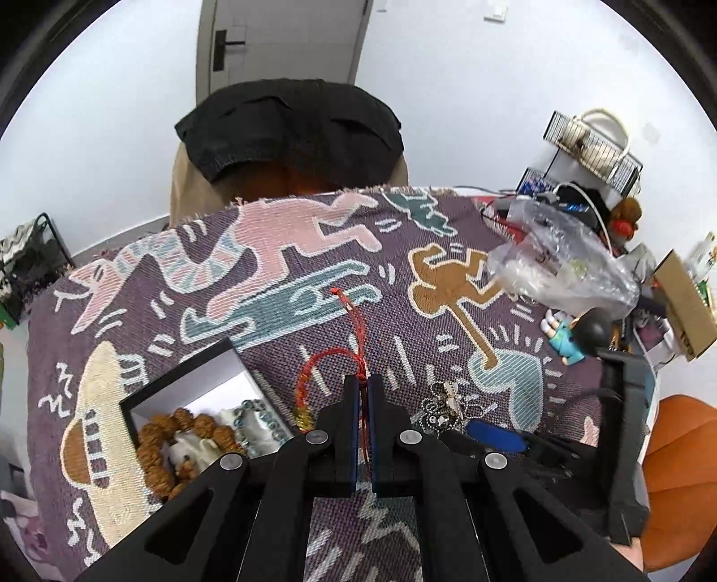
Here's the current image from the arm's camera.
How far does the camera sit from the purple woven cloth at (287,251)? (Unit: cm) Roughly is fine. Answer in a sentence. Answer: The depth is 32 centimetres.
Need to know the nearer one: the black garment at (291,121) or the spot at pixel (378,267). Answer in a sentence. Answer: The closer one is the spot at pixel (378,267).
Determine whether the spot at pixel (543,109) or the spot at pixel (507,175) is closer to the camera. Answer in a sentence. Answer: The spot at pixel (543,109) sits closer.
